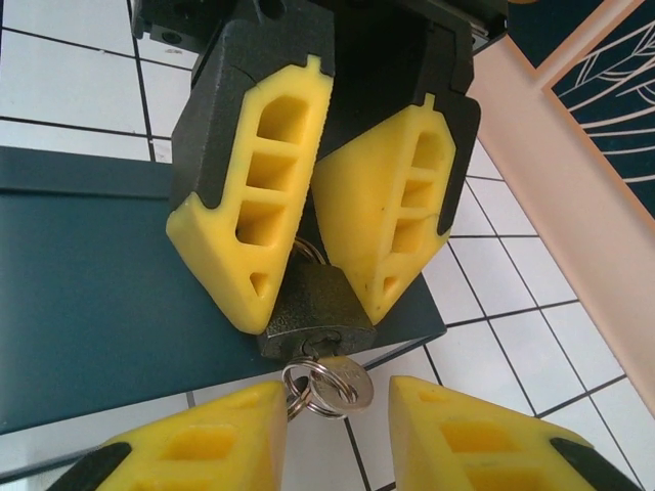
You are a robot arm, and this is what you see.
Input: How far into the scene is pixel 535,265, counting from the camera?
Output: Roughly 0.519 metres.
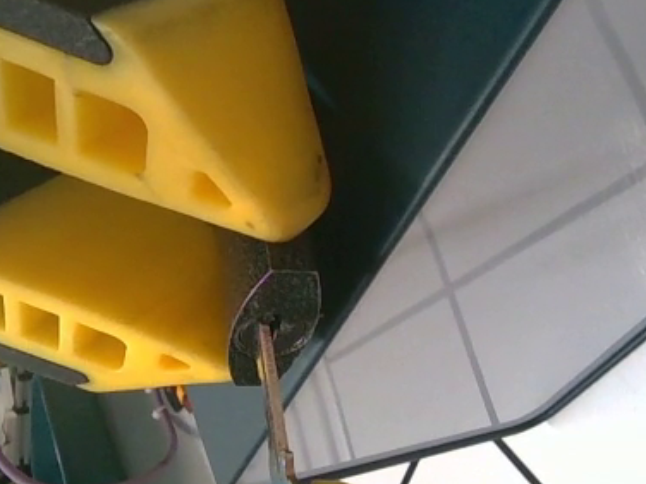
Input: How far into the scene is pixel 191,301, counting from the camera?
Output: Roughly 0.122 metres.
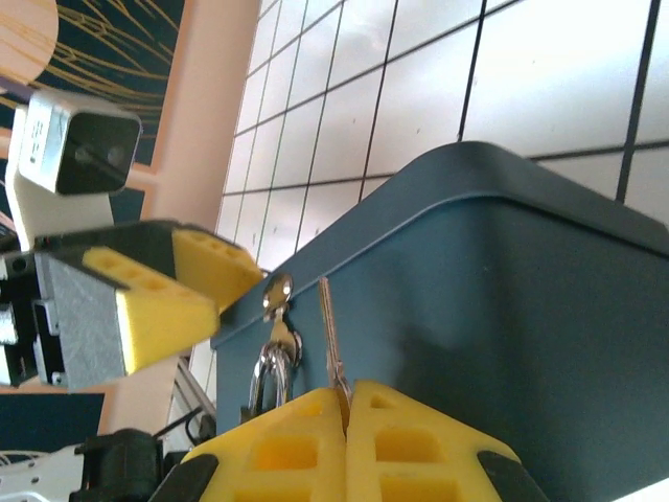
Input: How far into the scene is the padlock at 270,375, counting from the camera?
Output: Roughly 0.136 metres.
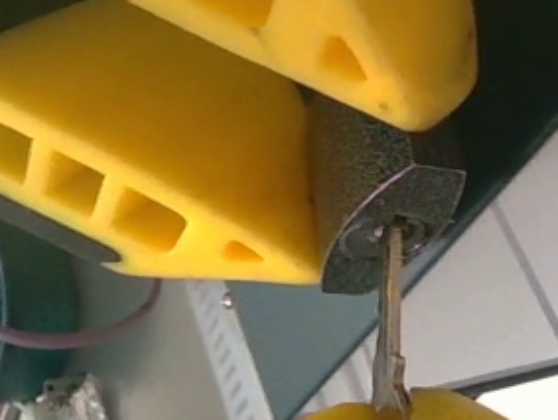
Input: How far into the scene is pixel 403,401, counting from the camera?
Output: Roughly 0.087 metres.
